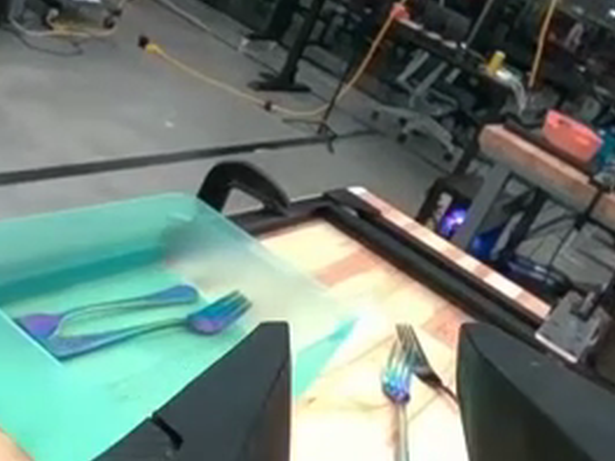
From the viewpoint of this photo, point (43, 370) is 37 cm away.
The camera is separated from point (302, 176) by 339 cm.
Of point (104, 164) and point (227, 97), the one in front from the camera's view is point (104, 164).
